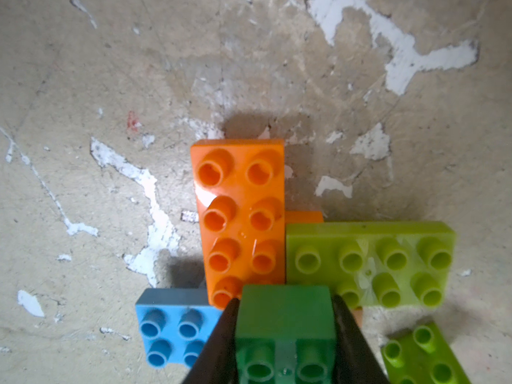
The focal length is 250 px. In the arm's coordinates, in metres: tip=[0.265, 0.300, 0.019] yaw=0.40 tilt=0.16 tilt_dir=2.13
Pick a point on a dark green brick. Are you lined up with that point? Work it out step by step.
Dark green brick: pixel (285, 332)
Where the gripper would land: (283, 311)
Error right in the image ≈ 0.001 m
Error up in the image ≈ 0.008 m, after correcting for the viewing angle (in raw pixels, the point is below the landing spot)
Image right, in the arm's axes = (cos(yaw), sin(yaw)) = (cos(0.40), sin(0.40)) = (0.921, 0.389)
Image up, in the arm's axes = (-sin(yaw), cos(yaw)) = (-0.389, 0.921)
Move = error right × image right + error up × image up = 0.001 × (0.921, 0.389) + 0.008 × (-0.389, 0.921) = (-0.002, 0.008) m
Target = tip + move = (0.265, 0.300) + (-0.002, 0.008) = (0.263, 0.308) m
Length of the move = √((-0.002)² + 0.008²) = 0.008 m
Lined up (within 0.02 m)? 0.008 < 0.02, so yes
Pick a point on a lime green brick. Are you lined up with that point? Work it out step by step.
Lime green brick: pixel (370, 260)
Where the gripper would land: (283, 311)
Error right in the image ≈ 0.032 m
Error up in the image ≈ 0.019 m
Image right, in the arm's axes = (cos(yaw), sin(yaw)) = (cos(0.40), sin(0.40)) = (0.921, 0.389)
Image up, in the arm's axes = (-sin(yaw), cos(yaw)) = (-0.389, 0.921)
Move = error right × image right + error up × image up = 0.032 × (0.921, 0.389) + 0.019 × (-0.389, 0.921) = (0.022, 0.030) m
Target = tip + move = (0.265, 0.300) + (0.022, 0.030) = (0.287, 0.330) m
Length of the move = √(0.022² + 0.030²) = 0.037 m
Lined up (within 0.02 m)? 0.037 ≥ 0.02, so no
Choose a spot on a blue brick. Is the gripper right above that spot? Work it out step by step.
Blue brick: pixel (172, 328)
Where the gripper would land: (283, 311)
Error right in the image ≈ -0.048 m
Error up in the image ≈ -0.017 m
Image right, in the arm's axes = (cos(yaw), sin(yaw)) = (cos(0.40), sin(0.40)) = (0.921, 0.389)
Image up, in the arm's axes = (-sin(yaw), cos(yaw)) = (-0.389, 0.921)
Move = error right × image right + error up × image up = -0.048 × (0.921, 0.389) + (-0.017) × (-0.389, 0.921) = (-0.038, -0.034) m
Target = tip + move = (0.265, 0.300) + (-0.038, -0.034) = (0.227, 0.266) m
Length of the move = √((-0.038)² + (-0.034)²) = 0.051 m
Lined up (within 0.02 m)? 0.051 ≥ 0.02, so no
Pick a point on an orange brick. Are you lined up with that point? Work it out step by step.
Orange brick: pixel (242, 219)
Where the gripper would land: (283, 311)
Error right in the image ≈ -0.015 m
Error up in the image ≈ 0.034 m
Image right, in the arm's axes = (cos(yaw), sin(yaw)) = (cos(0.40), sin(0.40)) = (0.921, 0.389)
Image up, in the arm's axes = (-sin(yaw), cos(yaw)) = (-0.389, 0.921)
Move = error right × image right + error up × image up = -0.015 × (0.921, 0.389) + 0.034 × (-0.389, 0.921) = (-0.027, 0.025) m
Target = tip + move = (0.265, 0.300) + (-0.027, 0.025) = (0.238, 0.325) m
Length of the move = √((-0.027)² + 0.025²) = 0.037 m
Lined up (within 0.02 m)? 0.037 ≥ 0.02, so no
